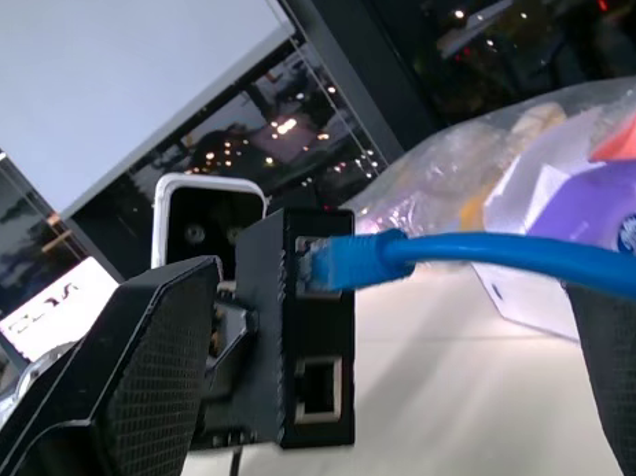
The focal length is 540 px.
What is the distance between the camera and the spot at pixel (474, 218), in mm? That's 483 mm.
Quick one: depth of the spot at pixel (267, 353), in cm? About 12.6 cm.
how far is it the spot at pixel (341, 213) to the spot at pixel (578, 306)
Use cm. About 5.8 cm apart.
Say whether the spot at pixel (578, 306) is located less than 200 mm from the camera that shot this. Yes.
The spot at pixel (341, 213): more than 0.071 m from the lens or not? Yes.
